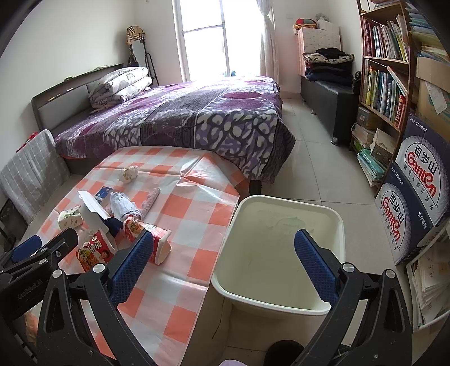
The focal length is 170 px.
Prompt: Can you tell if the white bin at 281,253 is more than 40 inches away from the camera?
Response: Nope.

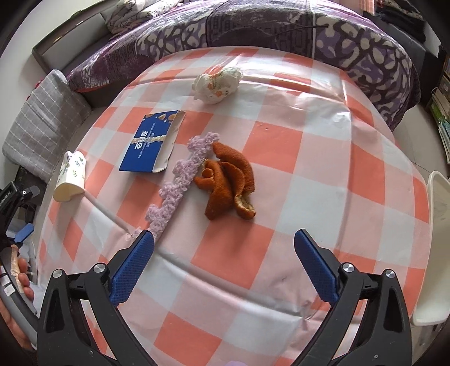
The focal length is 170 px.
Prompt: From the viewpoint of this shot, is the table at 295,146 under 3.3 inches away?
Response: Nope.

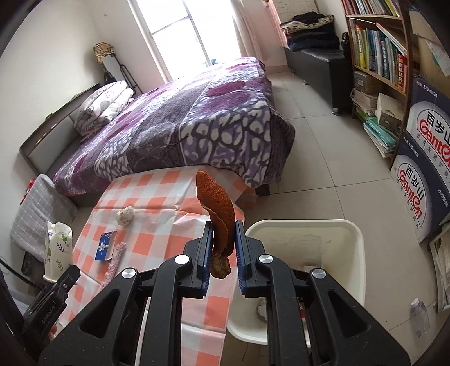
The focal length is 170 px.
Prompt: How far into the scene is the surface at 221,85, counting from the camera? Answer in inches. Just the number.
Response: 28.9

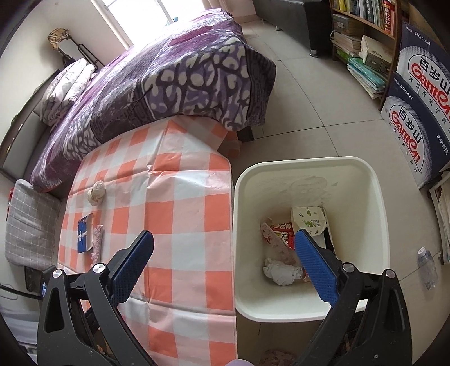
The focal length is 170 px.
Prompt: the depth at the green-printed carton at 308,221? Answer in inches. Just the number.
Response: 14.6

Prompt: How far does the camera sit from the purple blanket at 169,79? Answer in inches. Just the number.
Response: 14.3

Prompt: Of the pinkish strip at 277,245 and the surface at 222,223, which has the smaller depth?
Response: surface at 222,223

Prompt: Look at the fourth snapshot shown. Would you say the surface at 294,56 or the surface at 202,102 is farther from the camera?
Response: surface at 294,56

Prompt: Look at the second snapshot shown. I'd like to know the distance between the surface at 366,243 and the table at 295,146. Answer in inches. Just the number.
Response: 4.8

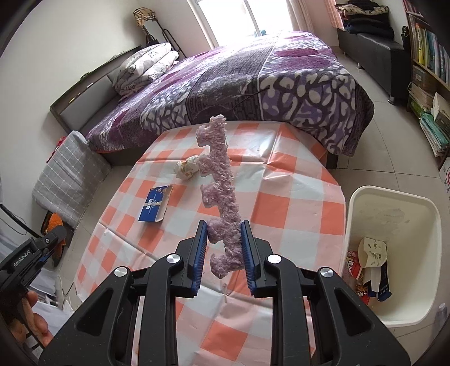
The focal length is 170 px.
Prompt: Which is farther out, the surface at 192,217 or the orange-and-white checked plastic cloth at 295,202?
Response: surface at 192,217

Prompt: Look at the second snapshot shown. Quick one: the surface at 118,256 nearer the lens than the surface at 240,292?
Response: Yep.

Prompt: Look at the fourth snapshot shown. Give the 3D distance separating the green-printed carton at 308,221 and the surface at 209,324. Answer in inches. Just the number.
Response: 12.2

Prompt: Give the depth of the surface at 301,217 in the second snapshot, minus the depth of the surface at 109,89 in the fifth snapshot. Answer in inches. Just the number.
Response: -50.2

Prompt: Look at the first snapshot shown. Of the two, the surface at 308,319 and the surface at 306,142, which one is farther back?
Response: surface at 306,142

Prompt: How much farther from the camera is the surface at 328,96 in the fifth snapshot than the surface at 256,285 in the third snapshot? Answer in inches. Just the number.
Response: 10.8

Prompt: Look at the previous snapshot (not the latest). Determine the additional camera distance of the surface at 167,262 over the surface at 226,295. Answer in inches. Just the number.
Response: 1.8

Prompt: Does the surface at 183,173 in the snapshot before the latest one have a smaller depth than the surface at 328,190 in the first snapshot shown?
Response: Yep.

